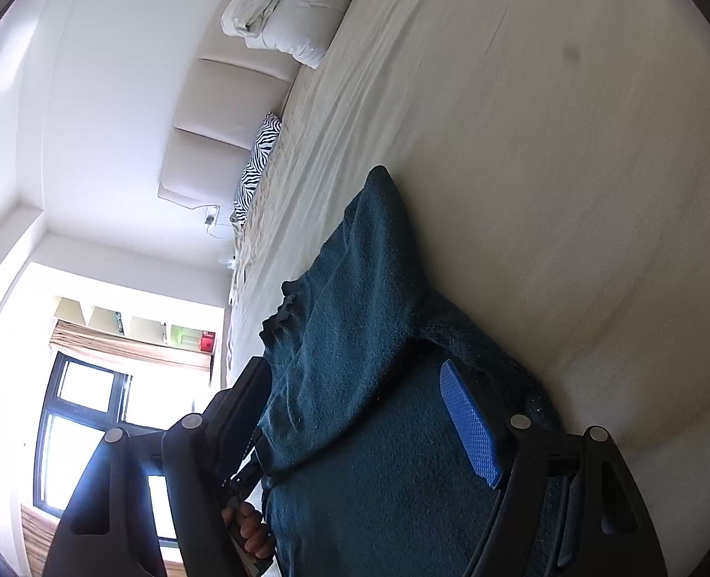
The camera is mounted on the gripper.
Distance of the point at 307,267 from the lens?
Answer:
0.401 meters
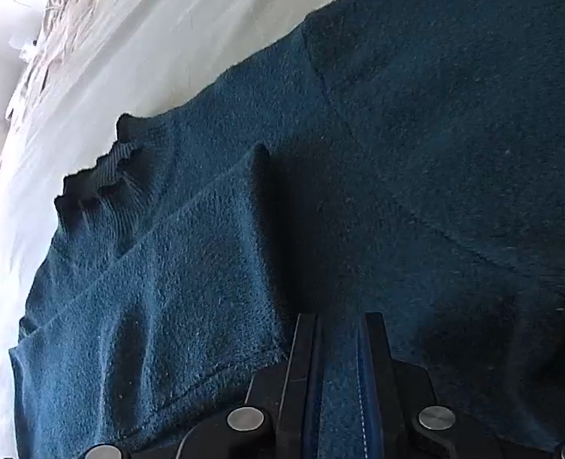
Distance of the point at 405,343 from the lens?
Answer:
0.131 meters
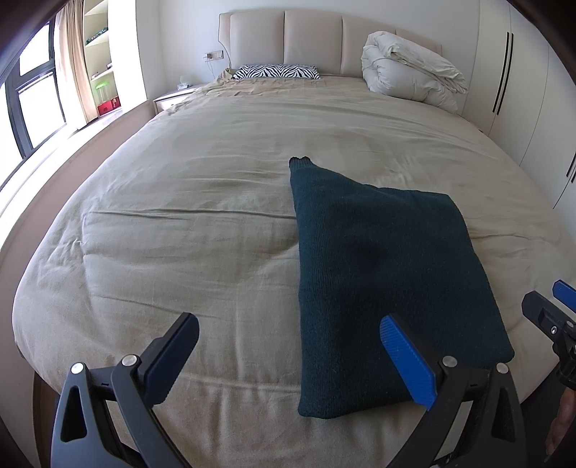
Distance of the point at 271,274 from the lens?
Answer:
0.242 meters
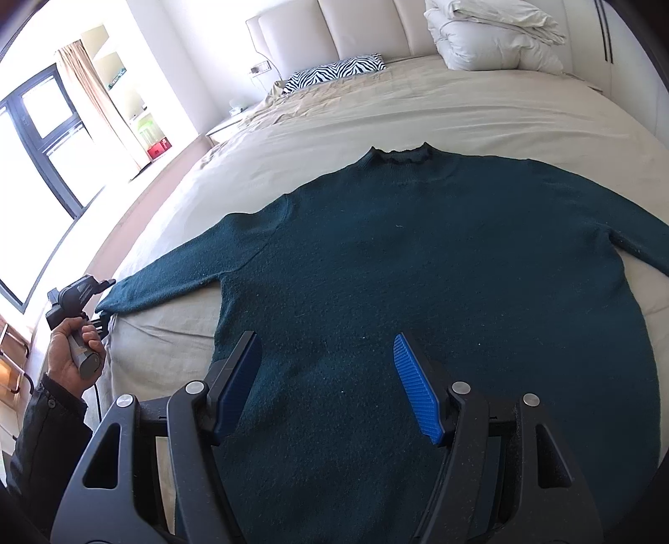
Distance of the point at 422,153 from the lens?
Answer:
0.368 meters
